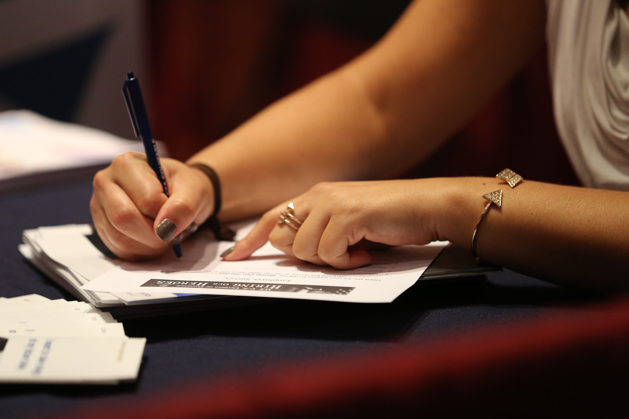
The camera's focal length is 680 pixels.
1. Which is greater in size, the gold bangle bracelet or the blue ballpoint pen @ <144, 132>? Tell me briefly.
I'd go with the blue ballpoint pen.
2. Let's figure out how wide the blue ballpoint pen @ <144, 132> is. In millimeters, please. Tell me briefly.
Around 10 millimetres, I'd say.
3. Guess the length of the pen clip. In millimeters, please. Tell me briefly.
I'd put the pen clip at 43 millimetres.
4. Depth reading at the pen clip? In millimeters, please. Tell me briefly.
Depth: 449 millimetres.
